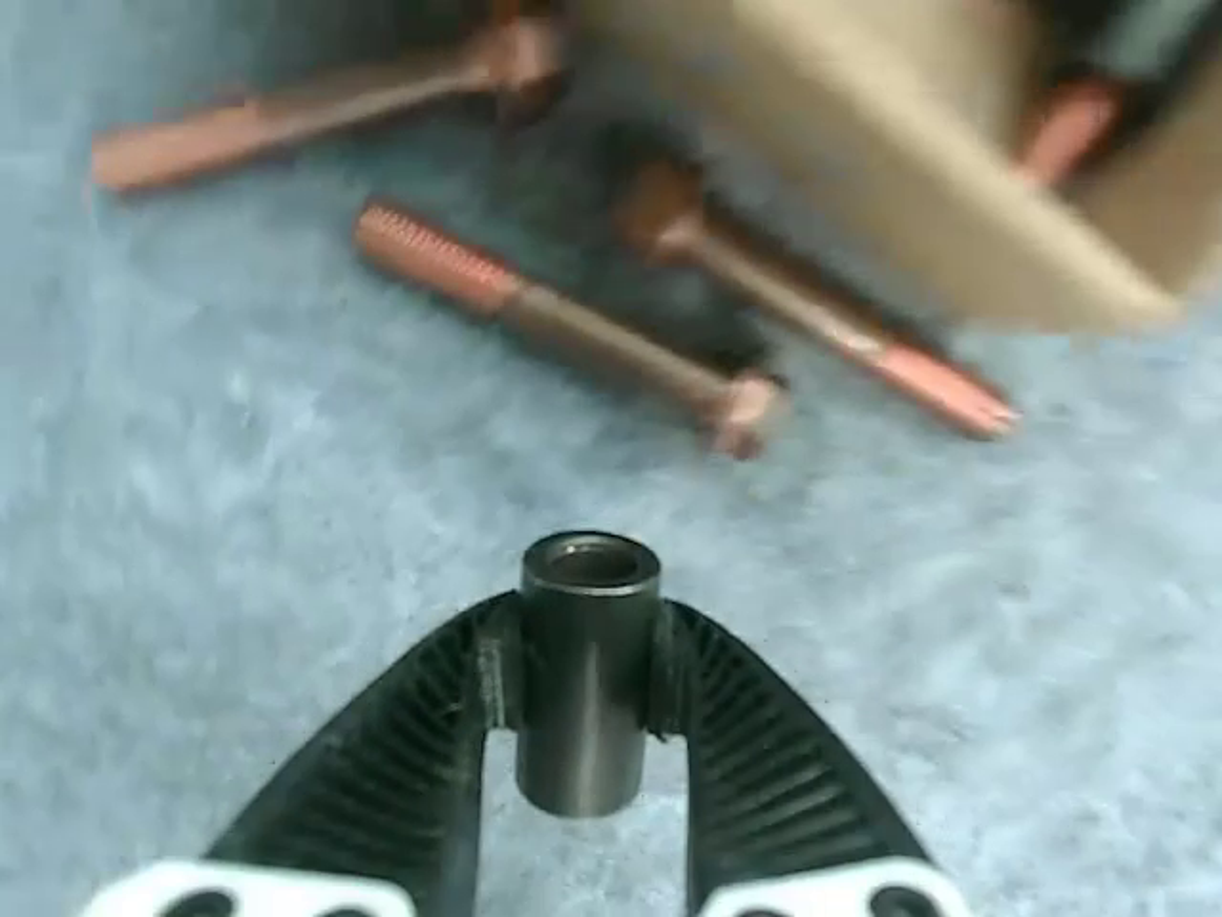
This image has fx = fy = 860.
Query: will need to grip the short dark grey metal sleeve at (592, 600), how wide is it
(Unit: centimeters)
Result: 1.7
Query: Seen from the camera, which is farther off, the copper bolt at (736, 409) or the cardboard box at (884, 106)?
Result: copper bolt
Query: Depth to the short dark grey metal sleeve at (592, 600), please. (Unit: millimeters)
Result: 109
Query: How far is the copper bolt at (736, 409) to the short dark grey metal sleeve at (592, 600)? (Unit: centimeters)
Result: 4.1
